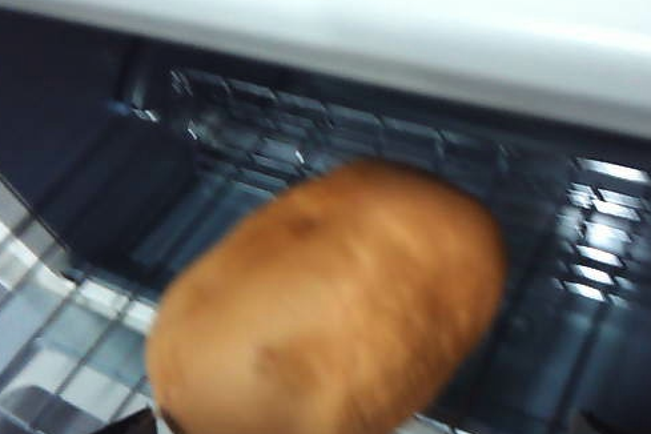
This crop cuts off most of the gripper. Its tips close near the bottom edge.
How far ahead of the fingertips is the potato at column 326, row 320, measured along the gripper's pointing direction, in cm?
1.7 cm
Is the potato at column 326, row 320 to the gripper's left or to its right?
left
